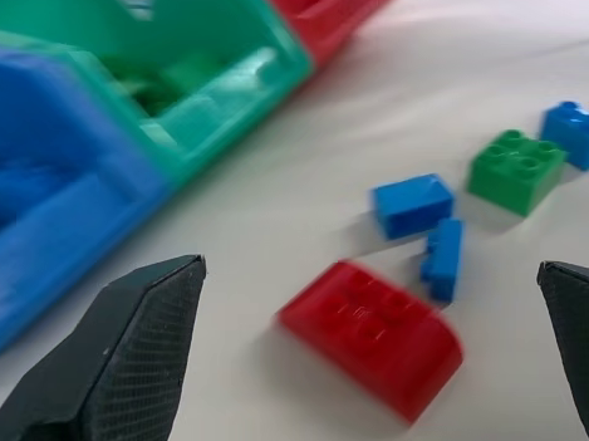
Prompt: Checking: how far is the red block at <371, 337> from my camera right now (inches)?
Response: 6.2 in

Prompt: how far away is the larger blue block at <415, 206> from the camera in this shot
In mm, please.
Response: 209 mm

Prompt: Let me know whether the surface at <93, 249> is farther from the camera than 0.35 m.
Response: no

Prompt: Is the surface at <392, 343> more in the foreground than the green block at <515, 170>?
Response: yes

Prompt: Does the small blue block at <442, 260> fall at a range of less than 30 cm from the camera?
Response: yes

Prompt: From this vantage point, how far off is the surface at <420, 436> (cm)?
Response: 14.2 cm

